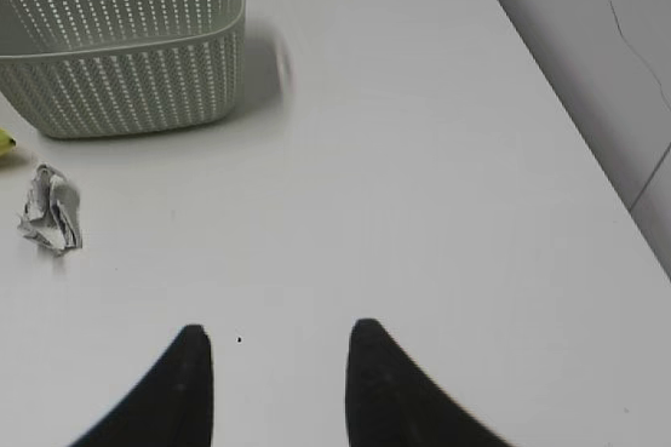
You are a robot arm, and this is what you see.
Which side edge of the image is the waste paper at (50,208) close to, right or left?
Options: left | right
left

If a marble started at the basket at (114,50) and rolled straight toward the left edge of the photo, would it cross the photo's centre line?
Options: no | yes
no

